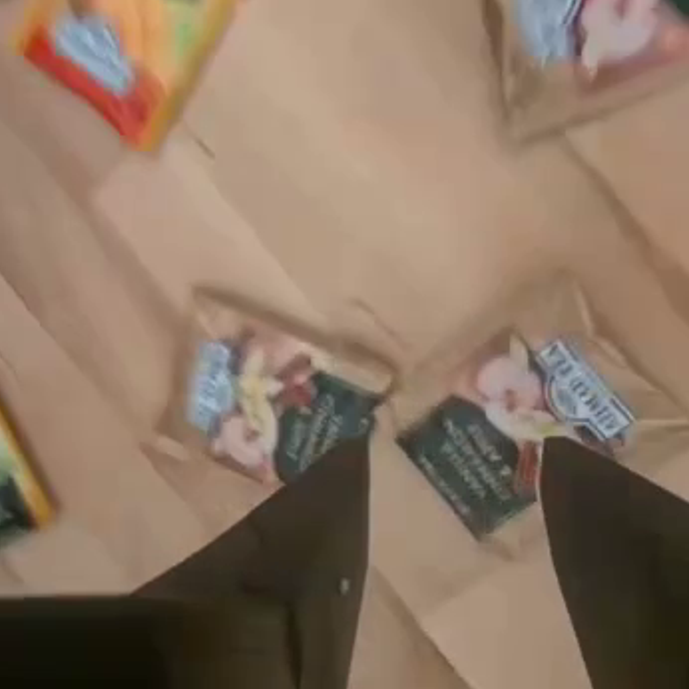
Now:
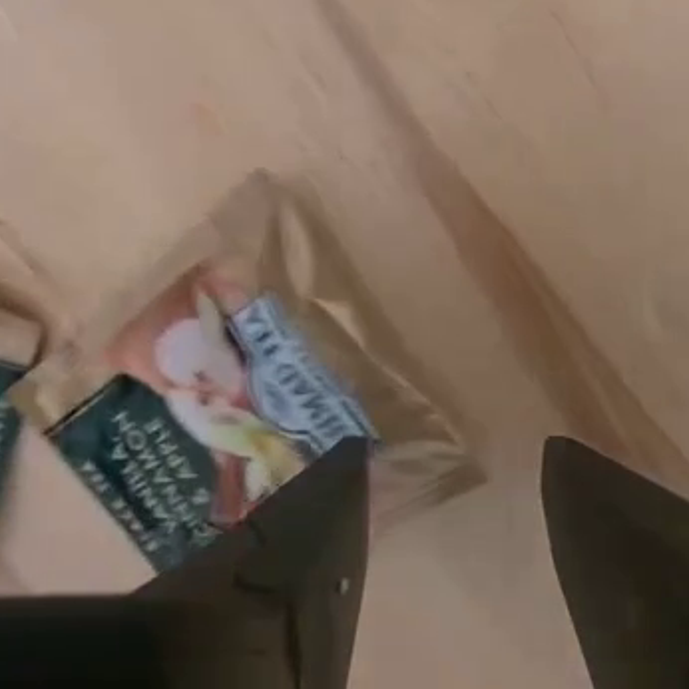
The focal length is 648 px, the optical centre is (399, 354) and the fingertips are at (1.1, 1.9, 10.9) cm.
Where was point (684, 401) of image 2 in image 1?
out of view
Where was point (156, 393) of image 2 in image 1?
[476, 405]
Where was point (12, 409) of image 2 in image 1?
[373, 423]
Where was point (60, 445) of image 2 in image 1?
[405, 445]
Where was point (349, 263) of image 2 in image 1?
[603, 317]
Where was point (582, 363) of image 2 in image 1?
out of view
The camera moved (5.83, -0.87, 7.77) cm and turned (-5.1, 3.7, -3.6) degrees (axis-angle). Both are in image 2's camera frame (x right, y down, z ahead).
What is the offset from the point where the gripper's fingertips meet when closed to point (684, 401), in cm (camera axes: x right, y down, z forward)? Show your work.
In image 1: out of view, so can't triangulate
Estimated depth ≈ 10.6 cm
Right of the camera = (x − centre x) × depth / focal length = (684 − 399) × 10.6 / 648 = 4.7 cm
Down from the camera = (y − centre y) × depth / focal length = (401 − 354) × 10.6 / 648 = 0.8 cm
Offset = (right, down, depth) − fingertips = (4.7, 0.8, 10.6) − (1.1, 1.9, 10.9) = (3.6, -1.1, -0.3) cm
Would closing now pinch that exact spot? maybe
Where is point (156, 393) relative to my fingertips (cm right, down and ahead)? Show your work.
In image 1: (476, 405)
Lens distortion: small
Corrected for the turn = (476, 405) rotated by (5.1, -3.7, 3.6) degrees = (432, 350)
Disparity in x = 432 − 156 = 276 px
Pixels from centre = 432 − 399 = 33 px
Depth = (focal length × move right − pixels from centre × move ahead) / disparity = (648 × 5.83 − 33 × 7.77) / 276 = (3777.84 − 256.41) / 276 = 3521.43 / 276 = 12.8 cm
Right of the camera = (x − centre x) × depth / focal length = (156 − 399) × 12.8 / 648 = -4.8 cm
Down from the camera = (y − centre y) × depth / focal length = (393 − 354) × 12.8 / 648 = 0.8 cm
Offset = (right, down, depth) − fingertips = (-4.8, 0.8, 12.8) − (1.1, 1.9, 10.9) = (-5.9, -1.1, 1.9) cm
Would closing now pinch that exact spot? no
